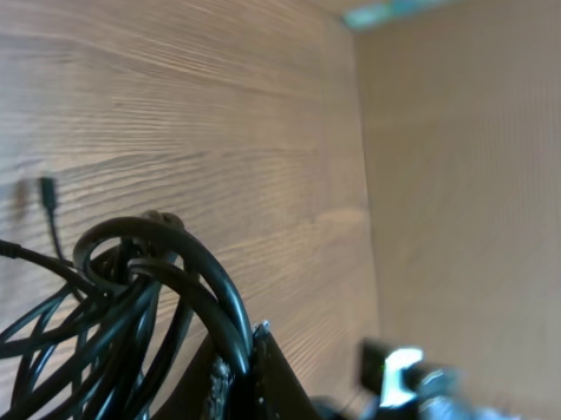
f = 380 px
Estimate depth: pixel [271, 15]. 22.7 inches.
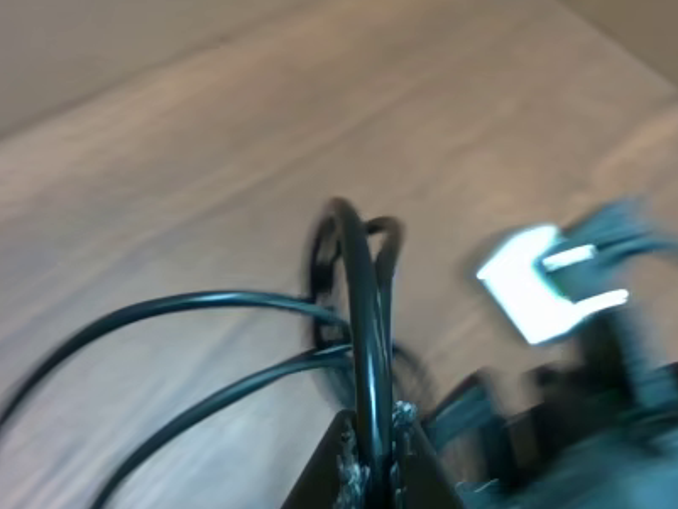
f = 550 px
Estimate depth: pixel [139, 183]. 19.2 inches.
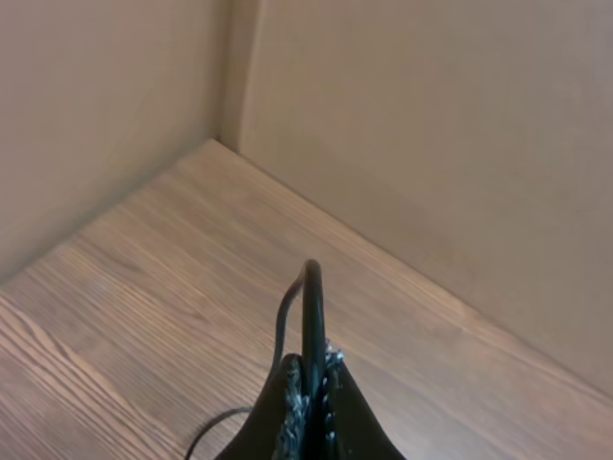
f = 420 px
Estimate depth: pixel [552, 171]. 17.1 inches.
